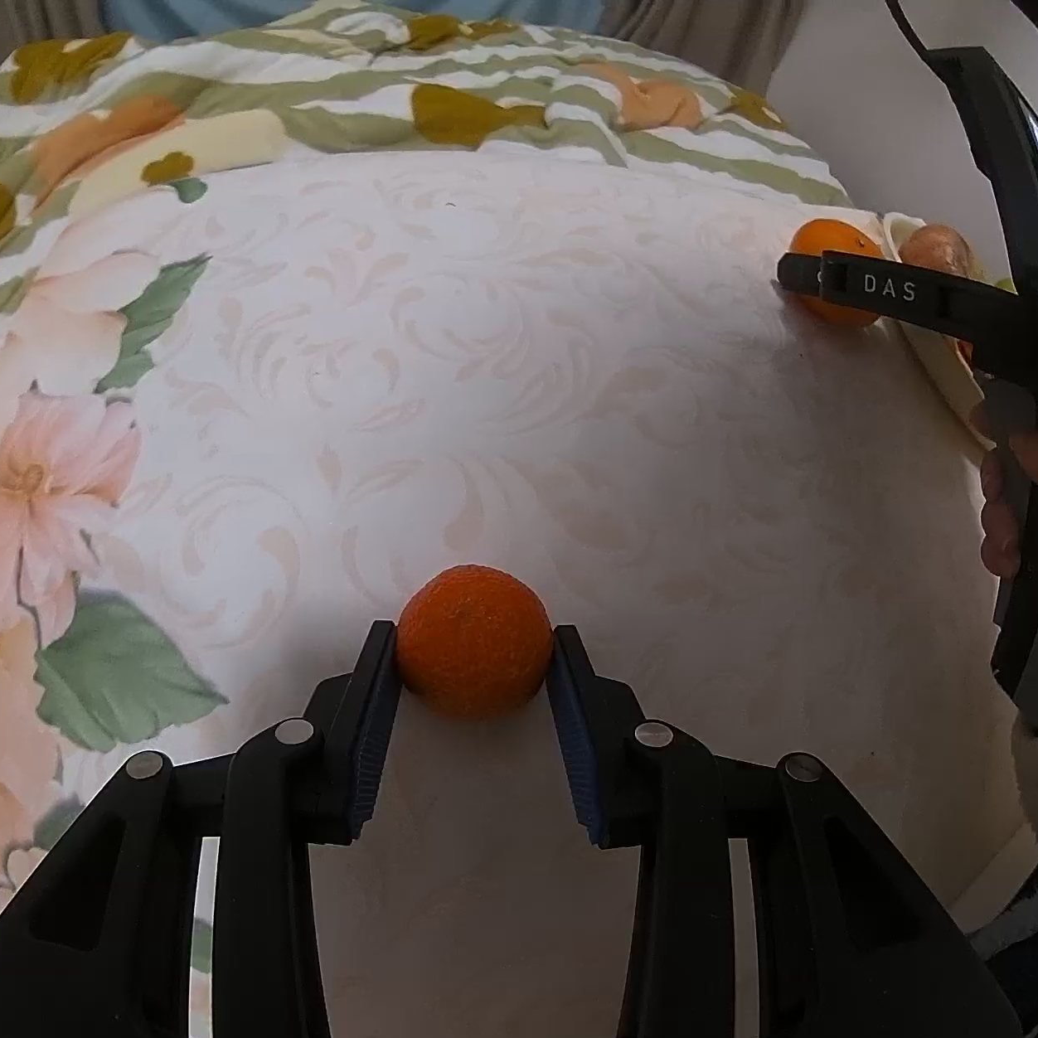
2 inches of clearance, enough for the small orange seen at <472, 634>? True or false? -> True.
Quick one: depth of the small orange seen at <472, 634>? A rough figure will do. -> About 4 inches.
